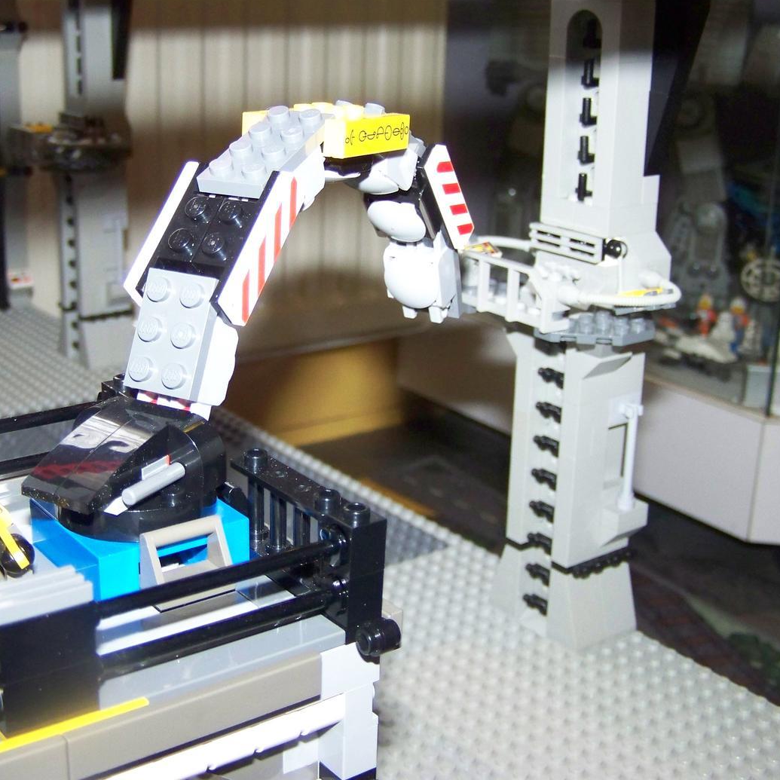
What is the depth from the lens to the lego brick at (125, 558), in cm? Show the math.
Edge pixels: (33, 545), (249, 543)
Physical size across the view: about 4.4 cm
Apparent size = sqrt((249 - 33)^2 + (545 - 543)^2) = 216 px
Focal length: about 1270 px
Depth = focal length * physical size / apparent size = 1270 * 4.4 / 216 = 25.9 cm
